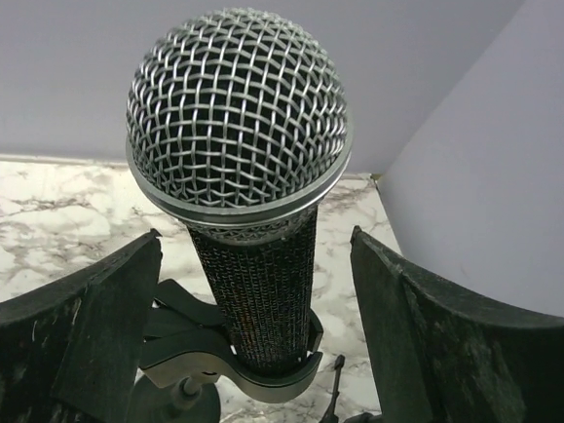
Straight-line range from the fingertips to the microphone at column 239, row 115: 83mm.
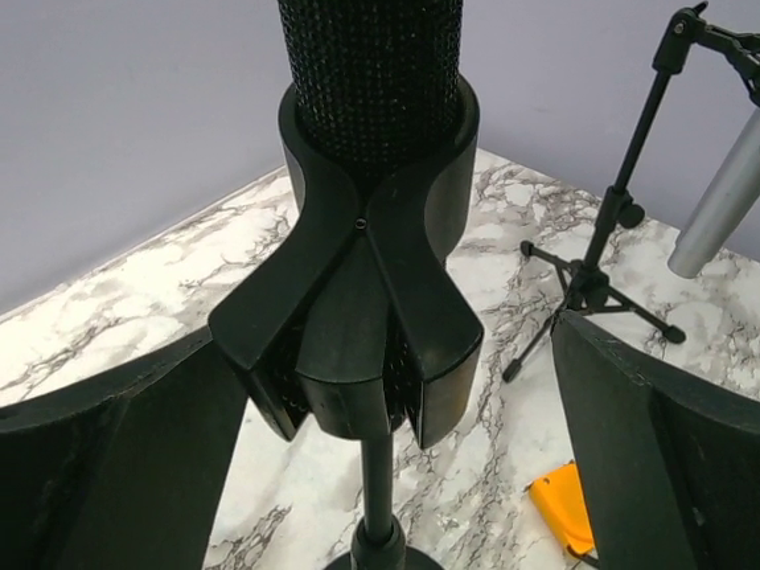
Straight-line range from the fingertips to the stand at column 380, row 549: 117mm.
